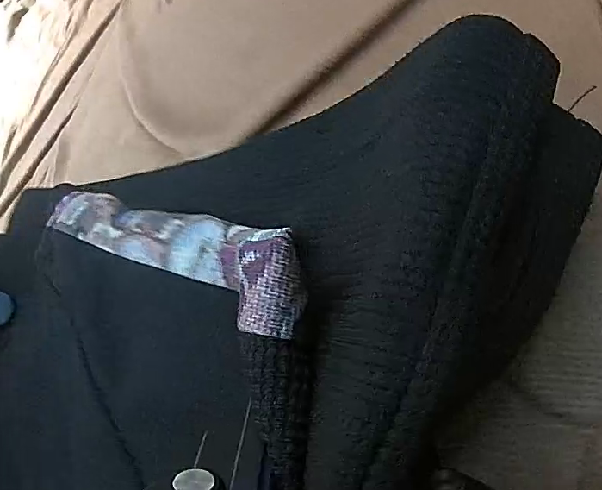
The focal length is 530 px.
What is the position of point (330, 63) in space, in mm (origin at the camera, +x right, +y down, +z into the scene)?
(13, -83, 239)

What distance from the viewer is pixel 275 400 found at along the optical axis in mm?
106

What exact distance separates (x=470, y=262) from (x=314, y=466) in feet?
0.161

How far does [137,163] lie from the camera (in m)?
0.341

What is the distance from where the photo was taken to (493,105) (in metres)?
0.112

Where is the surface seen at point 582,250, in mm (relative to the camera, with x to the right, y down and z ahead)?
(77, 1, 135)

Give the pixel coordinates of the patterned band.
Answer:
(185, 251)

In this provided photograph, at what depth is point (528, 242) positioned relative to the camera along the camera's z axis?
127 millimetres

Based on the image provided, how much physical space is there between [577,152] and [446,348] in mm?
70

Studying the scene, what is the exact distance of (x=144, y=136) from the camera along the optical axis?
1.153 ft

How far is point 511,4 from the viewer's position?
184mm

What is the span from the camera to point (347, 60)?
0.235 m

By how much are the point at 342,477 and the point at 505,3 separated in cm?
18.0

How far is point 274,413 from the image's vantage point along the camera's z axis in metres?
0.105
